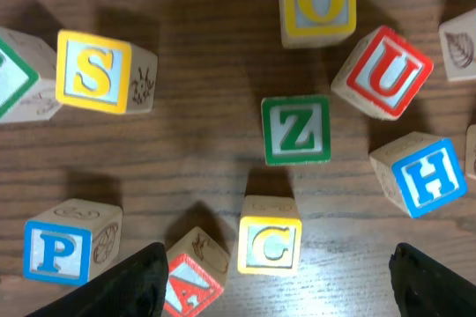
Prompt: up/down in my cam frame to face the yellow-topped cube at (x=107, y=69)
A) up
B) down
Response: A

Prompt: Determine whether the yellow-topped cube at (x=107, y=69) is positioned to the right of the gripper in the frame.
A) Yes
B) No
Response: B

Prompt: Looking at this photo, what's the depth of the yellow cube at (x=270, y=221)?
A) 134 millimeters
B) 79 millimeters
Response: A

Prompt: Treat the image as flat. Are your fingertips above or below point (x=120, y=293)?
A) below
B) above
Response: B

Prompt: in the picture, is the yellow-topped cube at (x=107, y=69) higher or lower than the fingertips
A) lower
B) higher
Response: B

